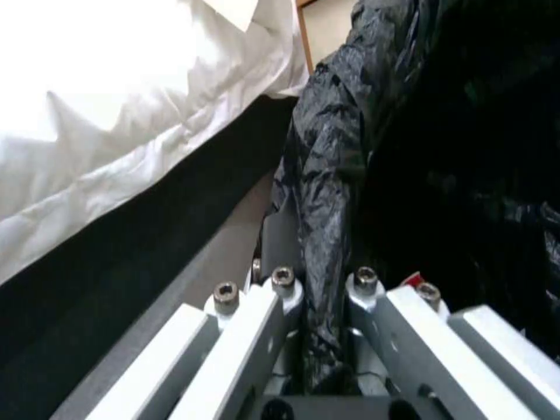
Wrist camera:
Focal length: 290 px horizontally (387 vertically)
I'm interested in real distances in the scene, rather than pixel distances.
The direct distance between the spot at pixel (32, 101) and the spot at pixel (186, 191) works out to 23.3 cm.
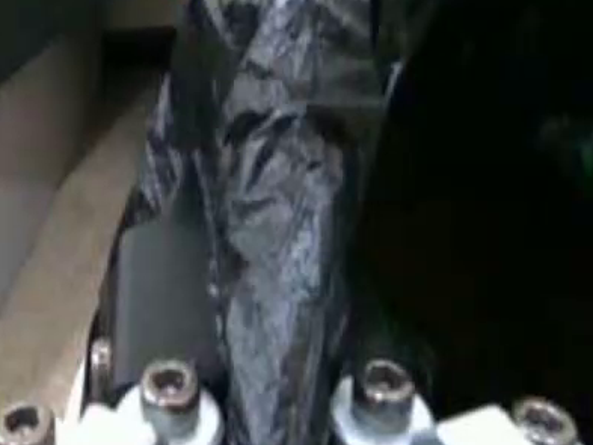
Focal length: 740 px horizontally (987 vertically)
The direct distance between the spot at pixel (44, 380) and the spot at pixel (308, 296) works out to 59.3 cm.
